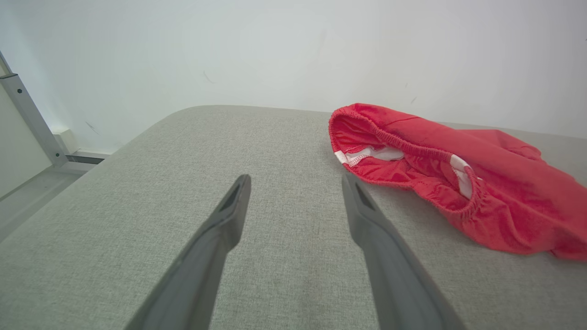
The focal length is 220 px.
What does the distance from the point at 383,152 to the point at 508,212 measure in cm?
13.5

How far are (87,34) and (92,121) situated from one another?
27.6 cm

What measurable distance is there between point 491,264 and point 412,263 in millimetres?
200

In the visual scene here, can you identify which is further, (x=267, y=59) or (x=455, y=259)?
(x=267, y=59)

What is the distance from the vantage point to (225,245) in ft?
0.26

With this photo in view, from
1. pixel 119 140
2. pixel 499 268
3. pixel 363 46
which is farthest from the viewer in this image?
pixel 119 140

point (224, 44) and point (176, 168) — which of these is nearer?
point (176, 168)

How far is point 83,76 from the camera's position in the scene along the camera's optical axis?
2.067 feet

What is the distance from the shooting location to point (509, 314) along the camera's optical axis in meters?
0.16

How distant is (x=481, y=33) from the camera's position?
1.668 ft

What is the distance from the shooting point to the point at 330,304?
0.558ft

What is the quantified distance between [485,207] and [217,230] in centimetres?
23.9

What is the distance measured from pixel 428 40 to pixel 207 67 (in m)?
0.57

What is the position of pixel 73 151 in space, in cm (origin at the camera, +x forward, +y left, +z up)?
(75.0, 78.6, 7.9)

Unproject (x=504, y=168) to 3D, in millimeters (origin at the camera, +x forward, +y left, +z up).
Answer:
(218, -211, 5)

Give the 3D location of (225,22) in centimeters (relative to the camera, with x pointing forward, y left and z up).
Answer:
(53.5, 17.2, 37.4)

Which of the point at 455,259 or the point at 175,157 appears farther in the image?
the point at 175,157

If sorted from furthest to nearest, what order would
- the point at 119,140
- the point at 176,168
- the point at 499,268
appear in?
the point at 119,140
the point at 176,168
the point at 499,268

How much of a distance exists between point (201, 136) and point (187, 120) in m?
0.09

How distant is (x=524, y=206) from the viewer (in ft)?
0.66

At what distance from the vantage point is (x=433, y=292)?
57 mm

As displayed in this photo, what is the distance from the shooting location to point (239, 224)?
0.09 meters

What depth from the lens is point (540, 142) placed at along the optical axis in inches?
15.12
